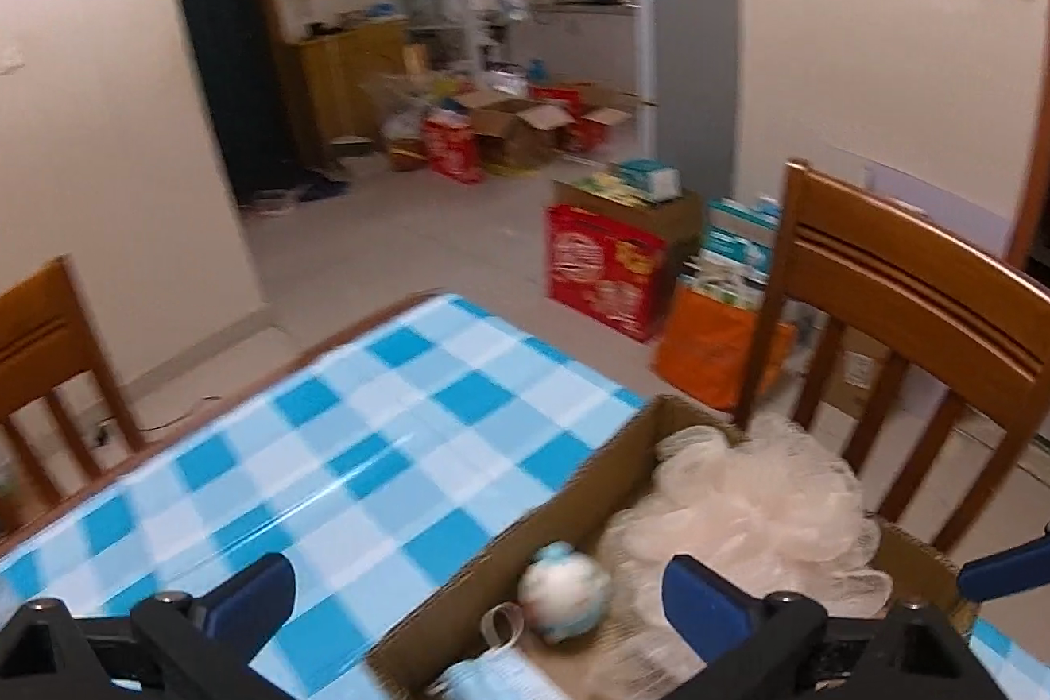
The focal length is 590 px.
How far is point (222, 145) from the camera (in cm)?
324.9
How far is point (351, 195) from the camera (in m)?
3.11
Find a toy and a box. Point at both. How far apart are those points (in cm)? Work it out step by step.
Toy: pixel (566, 590), depth ~ 31.3 cm
Box: pixel (542, 523), depth ~ 33.2 cm
Difference in the image plane ~ 3.7 cm
Depth difference = 33.2 - 31.3 = 1.9 cm
Total distance = sqrt(difference in the image plane**2 + depth difference**2) = sqrt(3.7**2 + 1.9**2) = 4.2 cm
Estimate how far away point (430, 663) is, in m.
0.31
